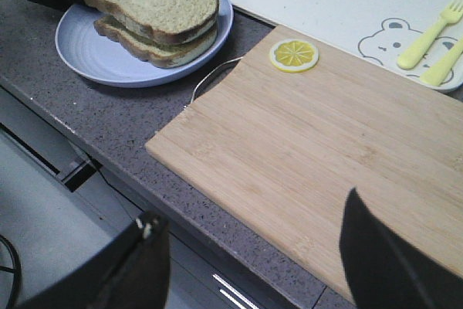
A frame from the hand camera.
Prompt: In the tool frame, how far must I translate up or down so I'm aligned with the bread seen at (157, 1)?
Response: 56 millimetres up.

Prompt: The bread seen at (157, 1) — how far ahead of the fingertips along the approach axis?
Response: ~385 millimetres.

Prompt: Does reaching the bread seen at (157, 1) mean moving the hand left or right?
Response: Left.

